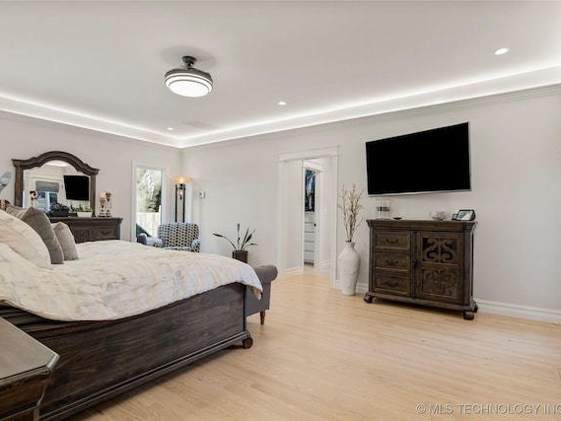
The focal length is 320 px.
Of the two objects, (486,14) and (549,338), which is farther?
(549,338)

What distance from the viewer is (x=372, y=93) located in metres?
4.25

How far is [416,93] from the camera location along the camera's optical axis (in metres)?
4.22

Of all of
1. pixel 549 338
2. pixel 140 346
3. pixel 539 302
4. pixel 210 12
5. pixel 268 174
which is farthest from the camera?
pixel 268 174

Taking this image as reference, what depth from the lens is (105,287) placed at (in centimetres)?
181

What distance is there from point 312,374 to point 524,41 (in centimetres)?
341

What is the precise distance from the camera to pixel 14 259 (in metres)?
1.52

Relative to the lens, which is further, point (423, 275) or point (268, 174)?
point (268, 174)

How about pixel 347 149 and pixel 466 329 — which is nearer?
pixel 466 329

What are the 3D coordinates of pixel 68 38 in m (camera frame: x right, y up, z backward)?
(-1.91, 1.54, -2.89)

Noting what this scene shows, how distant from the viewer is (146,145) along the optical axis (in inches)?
251

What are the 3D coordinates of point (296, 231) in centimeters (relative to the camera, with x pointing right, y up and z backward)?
(31, -40, -627)

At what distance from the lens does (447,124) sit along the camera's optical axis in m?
4.10

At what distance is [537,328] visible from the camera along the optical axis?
325 cm

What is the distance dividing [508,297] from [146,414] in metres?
3.86

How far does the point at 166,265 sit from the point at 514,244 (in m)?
3.75

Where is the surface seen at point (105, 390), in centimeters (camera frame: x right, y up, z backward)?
(-98, -101, -181)

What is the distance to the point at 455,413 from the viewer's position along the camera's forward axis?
1852 millimetres

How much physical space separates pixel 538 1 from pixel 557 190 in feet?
6.68

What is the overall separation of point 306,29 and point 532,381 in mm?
3143

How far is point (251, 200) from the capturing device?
606 centimetres

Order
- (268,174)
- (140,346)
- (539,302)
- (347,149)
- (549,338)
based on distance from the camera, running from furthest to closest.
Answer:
(268,174) > (347,149) > (539,302) > (549,338) > (140,346)

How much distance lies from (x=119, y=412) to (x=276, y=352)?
1198mm
